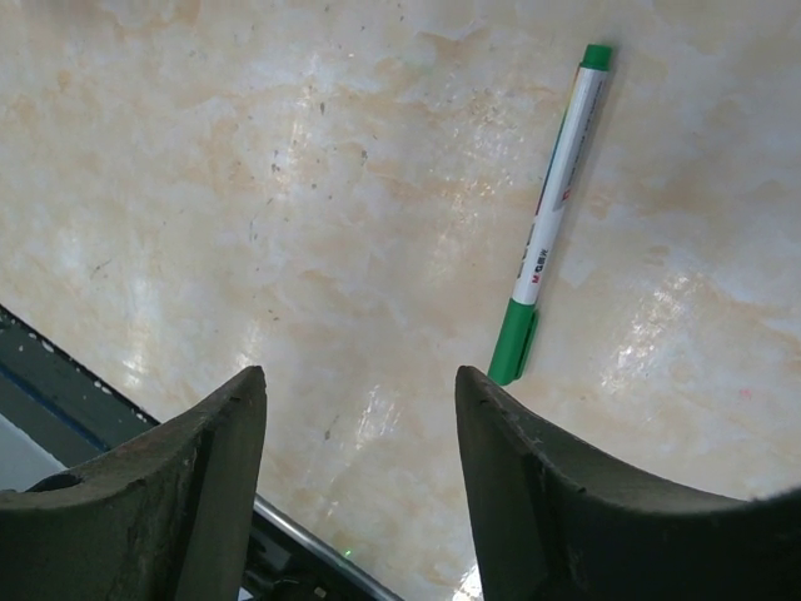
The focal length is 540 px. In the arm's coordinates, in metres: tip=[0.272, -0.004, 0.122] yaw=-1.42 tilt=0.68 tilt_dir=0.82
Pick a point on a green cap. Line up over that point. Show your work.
Green cap: pixel (521, 316)
Going straight down, the gripper lands at: (476, 273)
Offset right in the image: about 0.023 m
Offset up in the image: about -0.013 m
Image right, in the arm's axes = (cos(yaw), sin(yaw)) = (cos(-1.42), sin(-1.42)) = (0.150, -0.989)
Image up, in the arm's axes = (-sin(yaw), cos(yaw)) = (0.989, 0.150)
Move = offset right * image right + offset up * image up = 0.023 * (0.150, -0.989) + (-0.013) * (0.989, 0.150) = (-0.009, -0.025) m
New position = tip + move = (0.272, -0.004) + (-0.009, -0.025) = (0.263, -0.029) m
Distance to move = sqrt((-0.009)^2 + (-0.025)^2) = 0.027 m
Lined up already (within 0.02 m)? 0.027 >= 0.02, so no
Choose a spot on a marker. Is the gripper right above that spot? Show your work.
Marker: pixel (576, 125)
Going straight down, the gripper lands at: (476, 273)
Offset right in the image: about 0.036 m
Offset up in the image: about 0.064 m
Image right, in the arm's axes = (cos(yaw), sin(yaw)) = (cos(-1.42), sin(-1.42)) = (0.150, -0.989)
Image up, in the arm's axes = (-sin(yaw), cos(yaw)) = (0.989, 0.150)
Move = offset right * image right + offset up * image up = 0.036 * (0.150, -0.989) + 0.064 * (0.989, 0.150) = (0.069, -0.026) m
New position = tip + move = (0.272, -0.004) + (0.069, -0.026) = (0.341, -0.030) m
Distance to move = sqrt(0.069^2 + (-0.026)^2) = 0.074 m
Lined up (within 0.02 m)? 0.074 >= 0.02, so no
